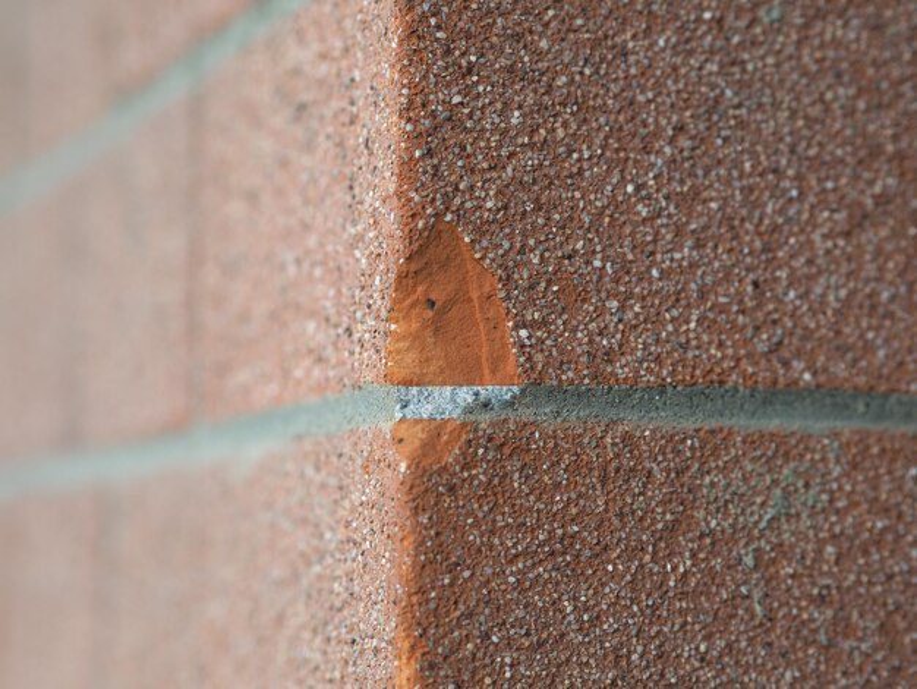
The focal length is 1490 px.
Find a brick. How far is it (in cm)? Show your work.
Position in the image: (132, 285)
Edge pixels: (120, 437), (150, 120)
Apparent span = sqrt((150 - 120)^2 + (437 - 120)^2) = 318 px
Physical span: about 6.6 cm
Depth = focal length * physical span / apparent span = 1490 * 6.6 / 318 = 30.9 cm
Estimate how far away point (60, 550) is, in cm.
34.6
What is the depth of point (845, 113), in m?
0.215
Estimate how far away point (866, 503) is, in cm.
21.2
